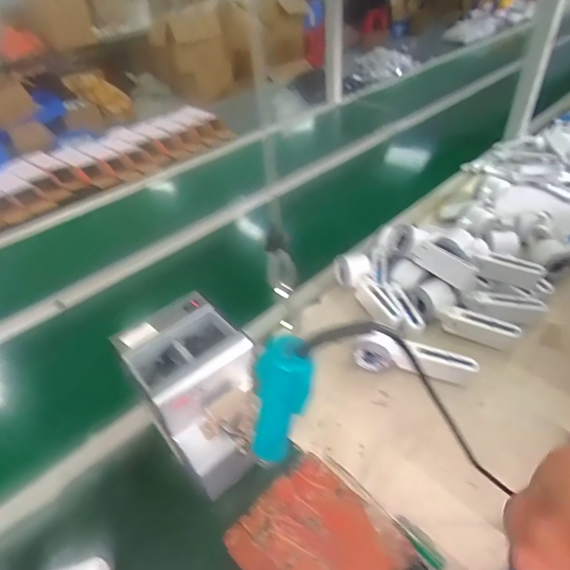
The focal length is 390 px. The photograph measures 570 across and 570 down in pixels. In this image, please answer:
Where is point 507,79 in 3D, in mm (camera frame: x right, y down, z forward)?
(999, -920, 1762)

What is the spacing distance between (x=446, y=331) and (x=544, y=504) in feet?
1.544

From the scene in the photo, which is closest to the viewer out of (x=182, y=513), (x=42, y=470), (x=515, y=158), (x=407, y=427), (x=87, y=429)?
(x=182, y=513)

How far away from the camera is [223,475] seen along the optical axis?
0.421m

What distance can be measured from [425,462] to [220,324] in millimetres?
299

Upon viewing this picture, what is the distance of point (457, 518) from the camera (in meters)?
0.420

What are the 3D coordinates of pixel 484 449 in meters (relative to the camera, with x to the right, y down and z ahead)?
(0.241, 0.199, 0.476)

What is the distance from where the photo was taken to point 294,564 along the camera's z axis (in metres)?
0.373

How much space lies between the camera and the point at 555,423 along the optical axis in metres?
0.501

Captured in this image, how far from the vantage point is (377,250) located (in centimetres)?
72.9

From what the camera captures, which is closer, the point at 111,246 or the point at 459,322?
the point at 459,322

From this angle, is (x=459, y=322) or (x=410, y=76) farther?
(x=410, y=76)

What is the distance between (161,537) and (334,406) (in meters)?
0.254

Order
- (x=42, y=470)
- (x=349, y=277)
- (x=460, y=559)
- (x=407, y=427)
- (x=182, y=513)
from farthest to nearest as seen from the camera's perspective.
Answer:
(x=42, y=470)
(x=349, y=277)
(x=407, y=427)
(x=182, y=513)
(x=460, y=559)

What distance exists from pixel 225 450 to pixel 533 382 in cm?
42.9

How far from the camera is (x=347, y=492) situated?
414 mm

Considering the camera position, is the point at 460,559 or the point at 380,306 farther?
the point at 380,306

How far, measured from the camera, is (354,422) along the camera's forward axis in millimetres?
518

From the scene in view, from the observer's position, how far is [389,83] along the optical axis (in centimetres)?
181.3

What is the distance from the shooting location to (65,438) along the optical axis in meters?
1.373

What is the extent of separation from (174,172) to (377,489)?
1063mm

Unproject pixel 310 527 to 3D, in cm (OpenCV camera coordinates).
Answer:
(2.6, 24.4, 39.5)

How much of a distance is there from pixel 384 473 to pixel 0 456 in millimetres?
1262
